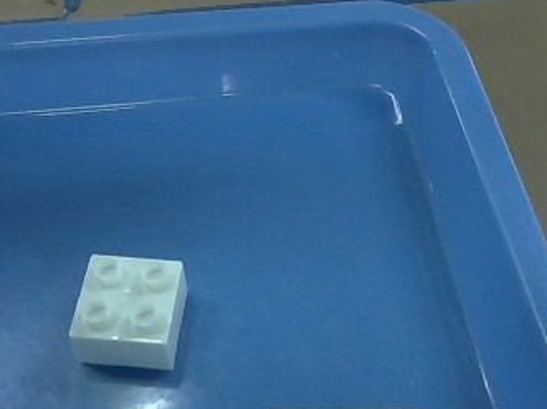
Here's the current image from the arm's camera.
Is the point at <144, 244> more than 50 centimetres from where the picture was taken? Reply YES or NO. NO.
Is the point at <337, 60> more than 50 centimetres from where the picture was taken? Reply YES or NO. NO.
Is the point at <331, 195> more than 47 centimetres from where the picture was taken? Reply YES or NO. NO.
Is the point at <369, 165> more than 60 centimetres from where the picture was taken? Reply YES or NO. NO.
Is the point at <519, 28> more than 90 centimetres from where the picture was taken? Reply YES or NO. NO.
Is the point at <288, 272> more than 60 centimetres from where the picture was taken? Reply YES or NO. NO.
